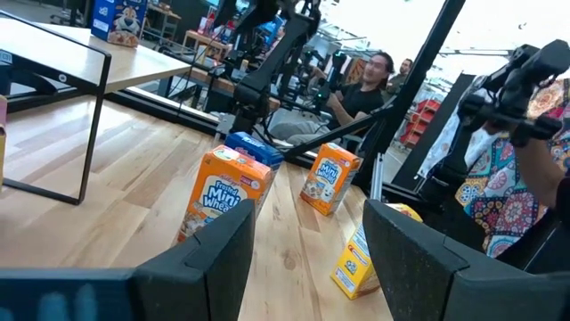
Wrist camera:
For a two-finger grasp, how wide is the orange box @ <337, 163> (cm)? 8.1 cm
nearer the camera? the yellow cereal box @ <353, 275> or the orange box @ <337, 163> the yellow cereal box
Can you estimate how long the orange box @ <337, 163> is (cm)? 13.1 cm
